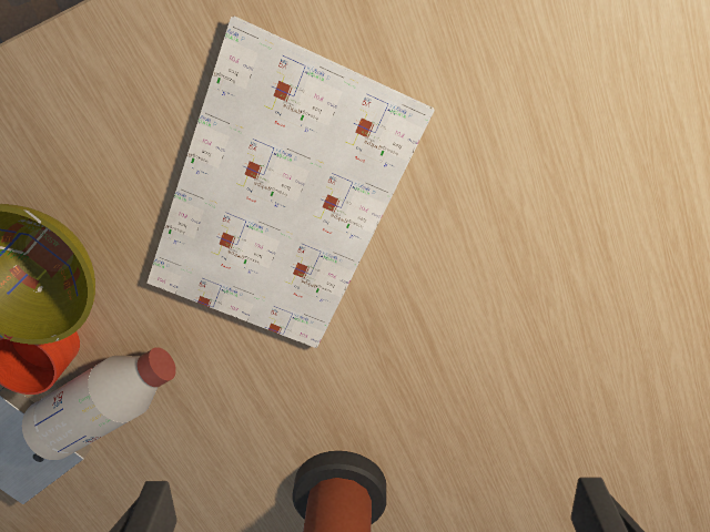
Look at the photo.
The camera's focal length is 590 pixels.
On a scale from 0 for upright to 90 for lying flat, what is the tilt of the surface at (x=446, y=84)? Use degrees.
about 90 deg

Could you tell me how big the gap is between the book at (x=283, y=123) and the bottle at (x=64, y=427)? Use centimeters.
about 5.0 centimeters

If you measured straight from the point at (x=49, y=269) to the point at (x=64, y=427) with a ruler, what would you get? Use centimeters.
about 13.0 centimeters

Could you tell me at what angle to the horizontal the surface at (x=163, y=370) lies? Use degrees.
about 90 deg

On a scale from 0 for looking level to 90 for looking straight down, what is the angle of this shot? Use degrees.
about 64 deg

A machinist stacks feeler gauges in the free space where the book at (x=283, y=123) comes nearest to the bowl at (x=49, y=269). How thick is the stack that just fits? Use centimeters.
about 4.0 centimeters

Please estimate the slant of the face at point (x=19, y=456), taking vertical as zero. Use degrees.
about 90 deg

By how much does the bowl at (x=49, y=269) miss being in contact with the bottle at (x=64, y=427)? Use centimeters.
about 4.4 centimeters

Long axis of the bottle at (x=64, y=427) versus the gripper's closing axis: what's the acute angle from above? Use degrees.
about 32 deg

